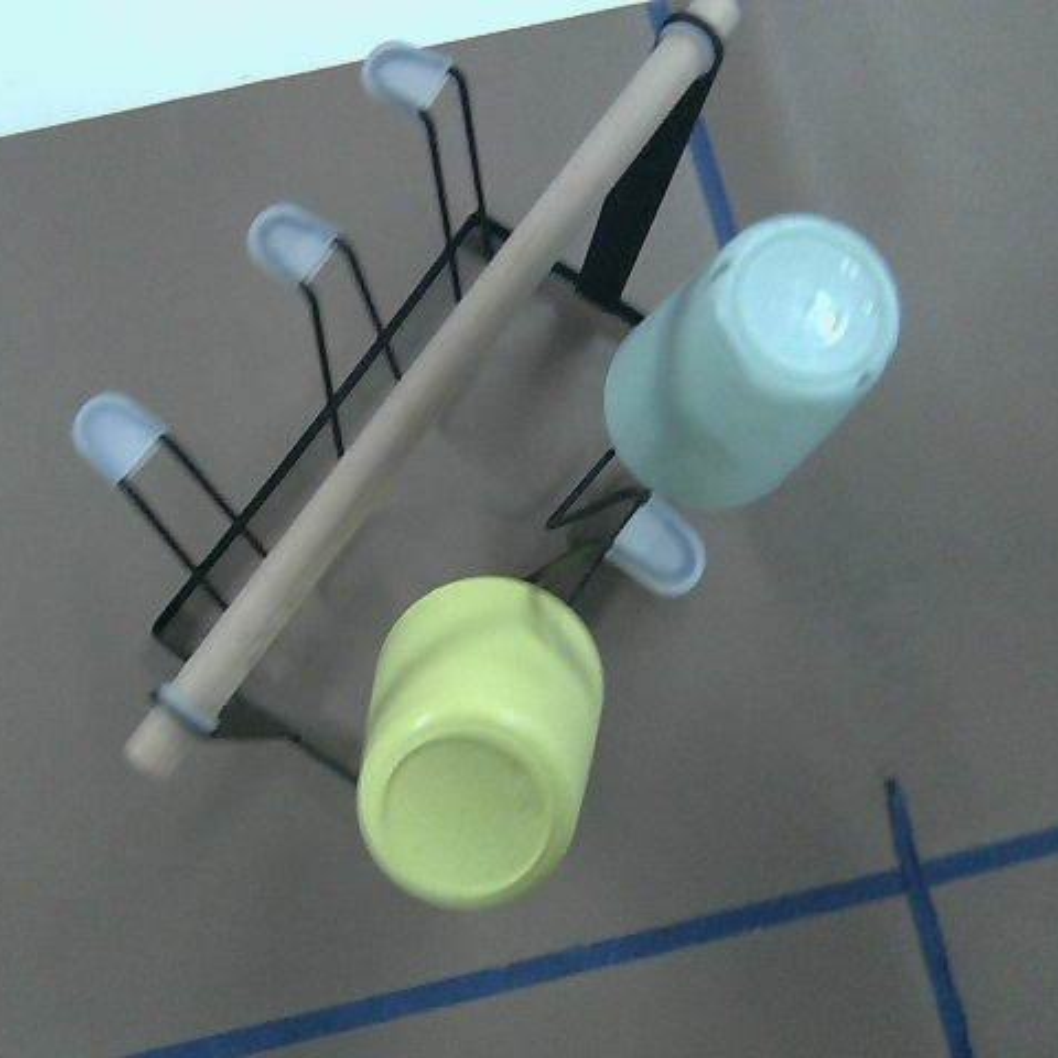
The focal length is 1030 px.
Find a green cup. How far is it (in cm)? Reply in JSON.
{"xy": [737, 366], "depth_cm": 26.2}
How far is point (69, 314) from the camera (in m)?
0.466
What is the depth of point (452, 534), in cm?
44.3
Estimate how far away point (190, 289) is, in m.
0.468
